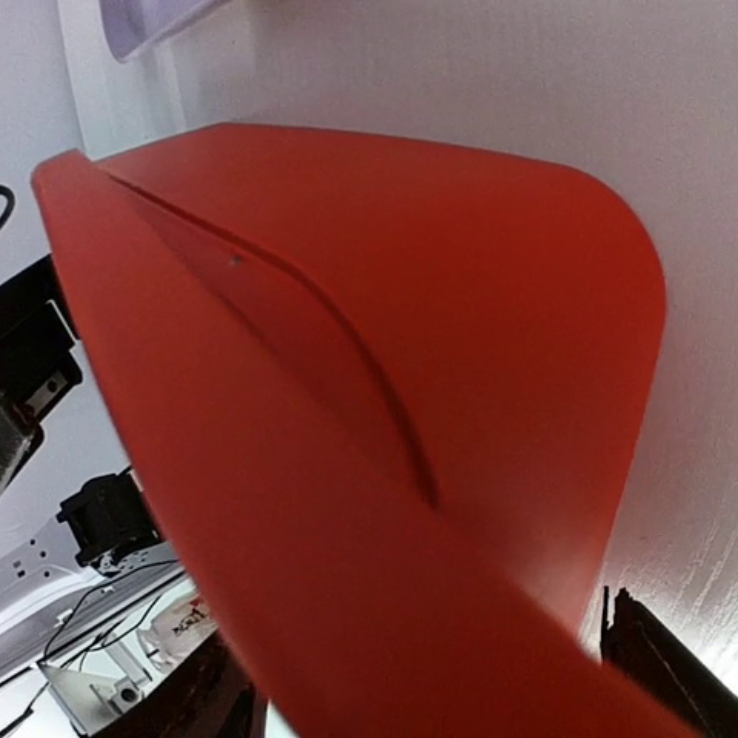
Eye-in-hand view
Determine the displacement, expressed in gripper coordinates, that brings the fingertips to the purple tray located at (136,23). 14.1 centimeters to the left, 15.3 centimeters up, 18.2 centimeters forward
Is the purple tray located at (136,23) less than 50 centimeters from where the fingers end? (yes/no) yes
